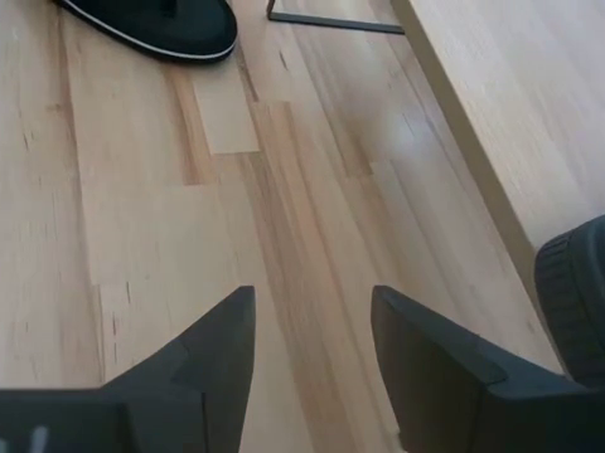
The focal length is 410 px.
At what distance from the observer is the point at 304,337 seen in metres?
0.271

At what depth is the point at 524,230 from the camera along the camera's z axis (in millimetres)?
175

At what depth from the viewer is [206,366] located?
6.3cm

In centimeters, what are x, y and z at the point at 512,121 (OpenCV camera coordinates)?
(10.3, -5.2, 20.5)

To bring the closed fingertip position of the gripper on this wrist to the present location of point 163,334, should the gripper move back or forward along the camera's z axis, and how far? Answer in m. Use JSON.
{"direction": "forward", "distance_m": 0.133}

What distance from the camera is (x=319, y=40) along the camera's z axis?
40.8cm

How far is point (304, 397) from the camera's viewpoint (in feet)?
0.835

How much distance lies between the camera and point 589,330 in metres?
0.133

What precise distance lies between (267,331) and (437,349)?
0.203 m

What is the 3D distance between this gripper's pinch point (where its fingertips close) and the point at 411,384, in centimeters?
3.4

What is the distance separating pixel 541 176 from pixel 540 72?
7.7cm

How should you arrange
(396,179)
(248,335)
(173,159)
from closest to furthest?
(248,335), (173,159), (396,179)

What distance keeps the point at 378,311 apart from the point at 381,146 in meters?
0.292

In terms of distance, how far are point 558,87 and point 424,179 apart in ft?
0.486

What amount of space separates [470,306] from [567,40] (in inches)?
7.62

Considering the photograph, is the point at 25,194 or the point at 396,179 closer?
the point at 25,194

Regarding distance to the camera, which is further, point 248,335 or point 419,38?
point 419,38

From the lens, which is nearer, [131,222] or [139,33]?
[131,222]

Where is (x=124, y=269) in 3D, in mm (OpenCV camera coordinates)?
(-112, 27, 251)

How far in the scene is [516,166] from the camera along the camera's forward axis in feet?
0.626

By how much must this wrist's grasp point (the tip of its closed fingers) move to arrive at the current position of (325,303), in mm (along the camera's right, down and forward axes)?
(11, 35, 178)

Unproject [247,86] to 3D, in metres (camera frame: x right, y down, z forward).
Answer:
(-0.048, -0.122, 0.351)

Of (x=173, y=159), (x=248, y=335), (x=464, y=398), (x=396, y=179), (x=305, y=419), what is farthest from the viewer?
(x=396, y=179)

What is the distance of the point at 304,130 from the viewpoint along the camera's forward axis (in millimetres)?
351

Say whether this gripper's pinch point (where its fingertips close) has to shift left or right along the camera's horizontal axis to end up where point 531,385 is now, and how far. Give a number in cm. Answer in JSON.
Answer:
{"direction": "right", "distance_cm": 2.8}

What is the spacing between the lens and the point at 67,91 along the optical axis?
0.957 feet

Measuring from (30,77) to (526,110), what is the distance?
1.069ft
